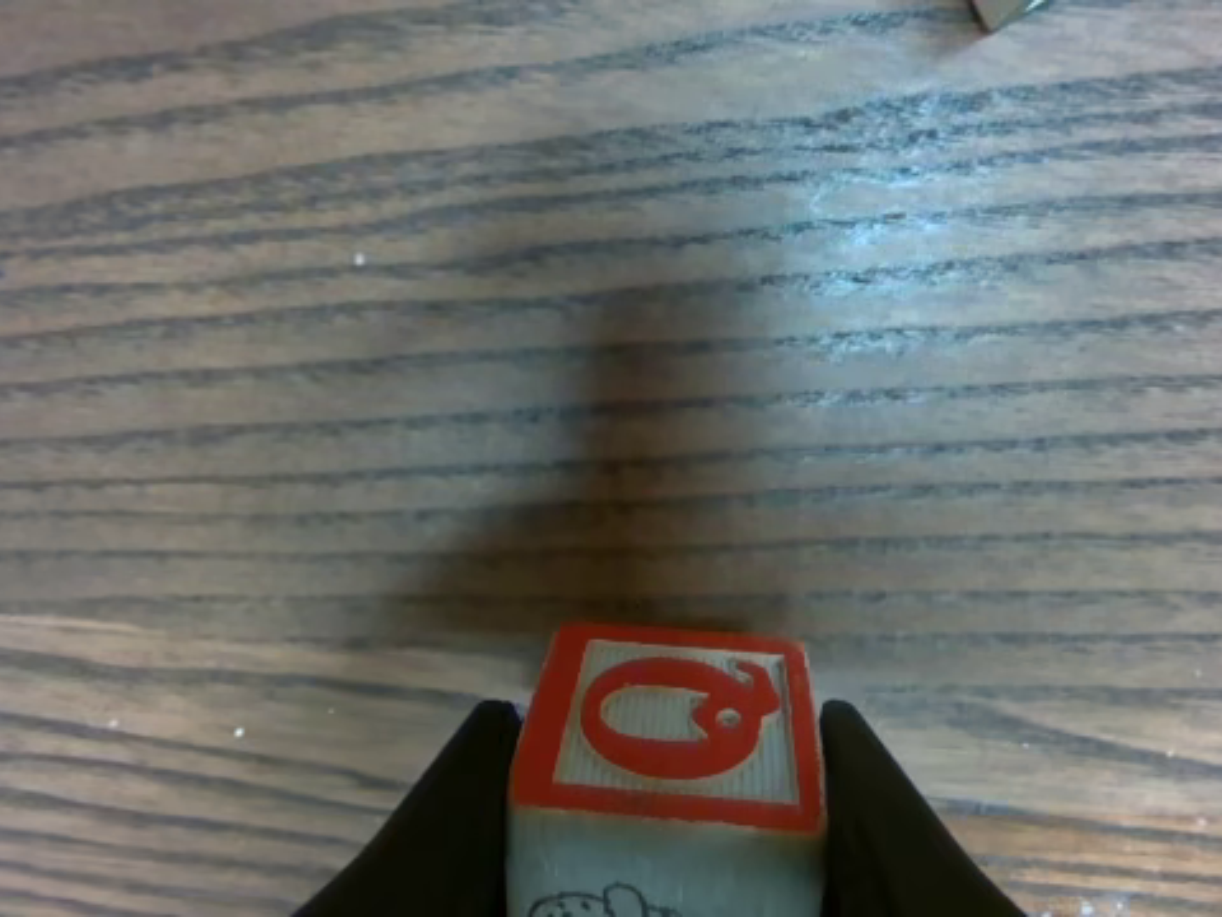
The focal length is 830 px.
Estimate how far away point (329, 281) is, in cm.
11.3
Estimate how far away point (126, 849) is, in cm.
12.5
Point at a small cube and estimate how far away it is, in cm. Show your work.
Pixel: (668, 767)
Endpoints: (512, 770), (821, 770)
Size in the image = 821 − 512 = 309 px
Real size ≈ 2.9 cm
Depth = focal length × real size ÷ size in the image = 830 × 2.9 ÷ 309 = 7.8 cm
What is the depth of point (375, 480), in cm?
11.6
